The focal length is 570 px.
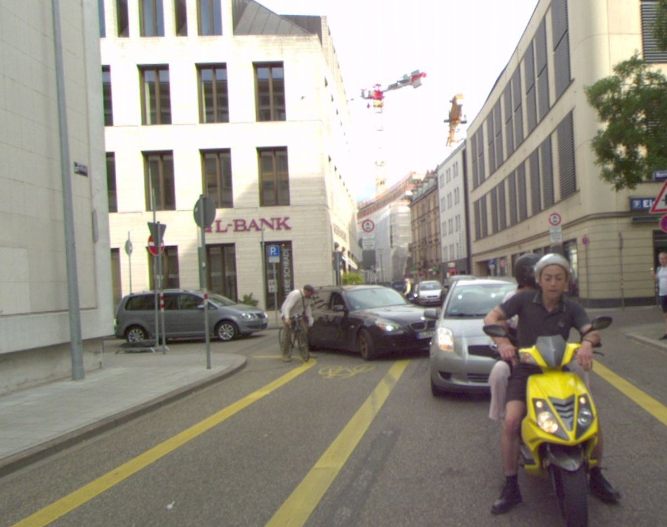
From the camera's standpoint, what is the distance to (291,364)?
1253 cm

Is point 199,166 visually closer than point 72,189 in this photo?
No

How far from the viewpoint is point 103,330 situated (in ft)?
39.0

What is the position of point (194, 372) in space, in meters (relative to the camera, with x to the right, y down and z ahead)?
(-2.46, 2.09, 11.74)

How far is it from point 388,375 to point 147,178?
65.7 feet

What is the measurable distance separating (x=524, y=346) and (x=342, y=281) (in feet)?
86.5

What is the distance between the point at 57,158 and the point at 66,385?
3.75 metres

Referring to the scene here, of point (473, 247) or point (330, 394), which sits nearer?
point (330, 394)

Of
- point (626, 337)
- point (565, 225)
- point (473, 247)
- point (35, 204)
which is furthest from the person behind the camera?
point (473, 247)

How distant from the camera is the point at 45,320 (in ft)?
34.1

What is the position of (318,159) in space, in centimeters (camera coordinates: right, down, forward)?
(-32, -442, 2569)

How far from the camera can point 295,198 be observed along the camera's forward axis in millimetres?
25840

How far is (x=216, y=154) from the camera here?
26719 millimetres

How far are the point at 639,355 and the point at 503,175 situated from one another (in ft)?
126

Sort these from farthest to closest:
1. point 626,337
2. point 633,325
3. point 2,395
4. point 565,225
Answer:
point 565,225
point 633,325
point 626,337
point 2,395

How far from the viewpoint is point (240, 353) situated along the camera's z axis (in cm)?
1566

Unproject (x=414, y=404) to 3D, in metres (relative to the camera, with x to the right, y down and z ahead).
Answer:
(1.12, 1.86, 7.46)

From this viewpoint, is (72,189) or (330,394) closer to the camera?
(330,394)

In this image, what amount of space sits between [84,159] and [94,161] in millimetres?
291

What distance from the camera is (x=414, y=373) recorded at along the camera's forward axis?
9810mm

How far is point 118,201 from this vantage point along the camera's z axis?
26.9 metres

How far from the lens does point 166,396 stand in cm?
957

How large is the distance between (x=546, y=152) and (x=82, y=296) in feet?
93.2
